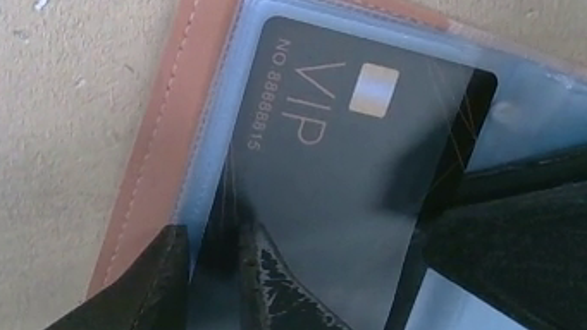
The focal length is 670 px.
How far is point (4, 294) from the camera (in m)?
0.158
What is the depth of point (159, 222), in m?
0.157
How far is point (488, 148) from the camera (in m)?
0.155
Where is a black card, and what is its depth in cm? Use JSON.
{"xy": [355, 129], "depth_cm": 15.1}
